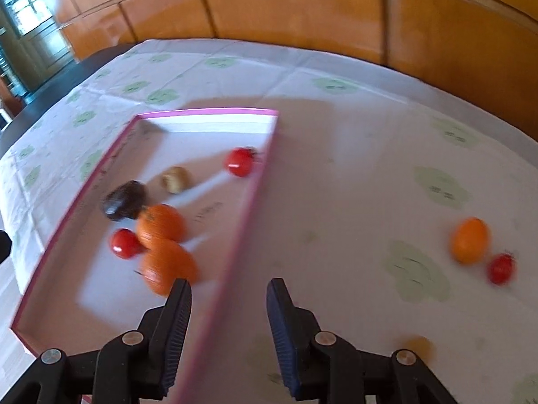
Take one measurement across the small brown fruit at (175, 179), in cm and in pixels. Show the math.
True size: about 2.7 cm
Endpoints: (164, 188), (187, 171)
Size in the image = sqrt((187 - 164)^2 + (188 - 171)^2) = 29 px
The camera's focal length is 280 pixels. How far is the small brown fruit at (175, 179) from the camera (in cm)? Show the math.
Distance = focal length * true size / size in the image = 280 * 2.7 / 29 = 26.1 cm
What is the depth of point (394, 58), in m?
0.320
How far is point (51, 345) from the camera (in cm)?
20.5
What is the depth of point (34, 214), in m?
0.330
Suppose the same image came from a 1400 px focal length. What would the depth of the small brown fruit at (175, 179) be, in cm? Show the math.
Distance = focal length * true size / size in the image = 1400 * 2.7 / 29 = 130.3 cm
